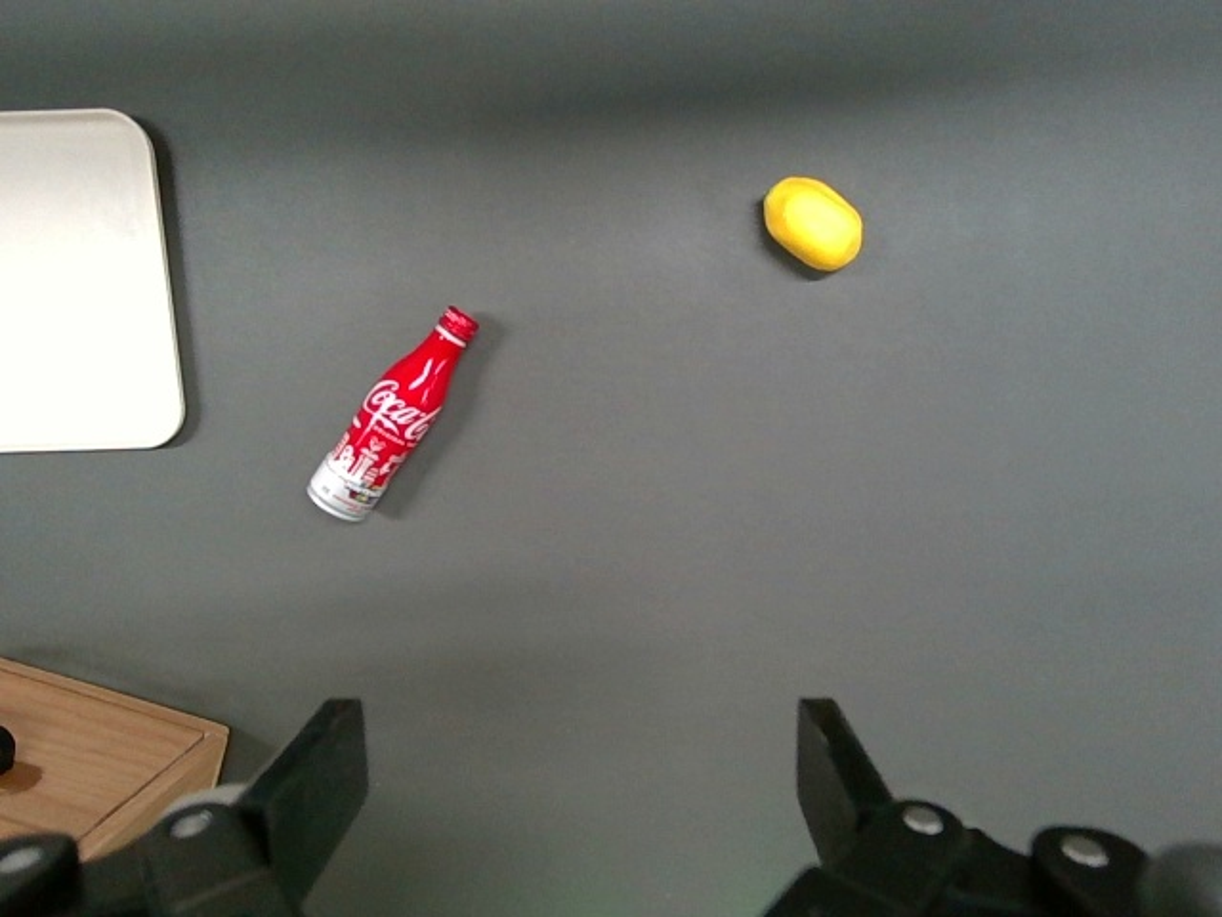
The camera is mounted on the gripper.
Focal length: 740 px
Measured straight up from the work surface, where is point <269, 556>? about 0.0 centimeters
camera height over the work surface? about 60.3 centimeters
